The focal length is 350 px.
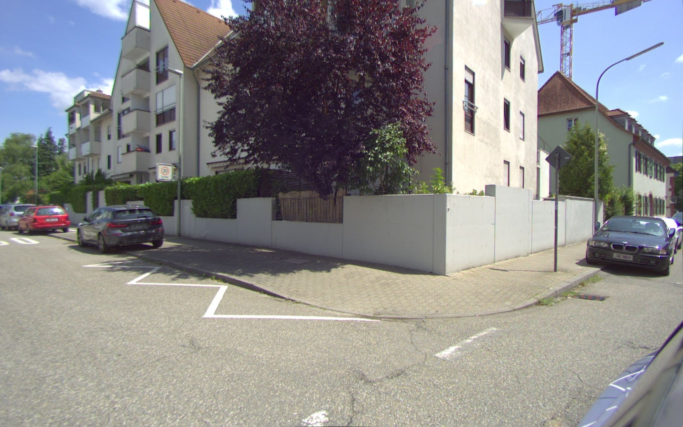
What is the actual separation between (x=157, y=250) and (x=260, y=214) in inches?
132

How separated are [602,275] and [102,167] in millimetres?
39512

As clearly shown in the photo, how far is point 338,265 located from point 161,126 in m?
20.0

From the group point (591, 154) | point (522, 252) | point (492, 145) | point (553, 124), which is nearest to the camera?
point (522, 252)

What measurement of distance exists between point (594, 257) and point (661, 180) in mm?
36233

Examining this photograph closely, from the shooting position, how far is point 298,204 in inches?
425

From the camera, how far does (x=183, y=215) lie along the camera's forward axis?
1541cm

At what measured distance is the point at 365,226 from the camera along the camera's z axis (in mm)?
8992

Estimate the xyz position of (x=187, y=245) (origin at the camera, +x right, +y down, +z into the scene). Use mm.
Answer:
(-5090, 1190, 12008)

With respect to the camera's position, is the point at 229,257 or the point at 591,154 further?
the point at 591,154

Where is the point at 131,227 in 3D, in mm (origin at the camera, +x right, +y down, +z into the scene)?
(-6421, 537, 11032)

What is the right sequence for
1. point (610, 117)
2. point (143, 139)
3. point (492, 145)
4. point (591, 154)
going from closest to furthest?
1. point (492, 145)
2. point (591, 154)
3. point (143, 139)
4. point (610, 117)

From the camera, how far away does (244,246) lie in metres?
11.7

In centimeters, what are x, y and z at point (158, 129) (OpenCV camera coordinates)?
(-1190, -513, 2352)

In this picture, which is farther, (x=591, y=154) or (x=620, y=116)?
(x=620, y=116)

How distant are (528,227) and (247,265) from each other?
8574mm

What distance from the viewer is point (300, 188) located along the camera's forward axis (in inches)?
527

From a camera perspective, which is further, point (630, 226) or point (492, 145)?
point (492, 145)

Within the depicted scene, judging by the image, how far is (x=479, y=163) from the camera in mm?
13112

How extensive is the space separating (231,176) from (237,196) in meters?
0.72

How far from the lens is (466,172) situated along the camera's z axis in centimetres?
1218

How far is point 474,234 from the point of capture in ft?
27.7

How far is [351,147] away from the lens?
8.16 metres
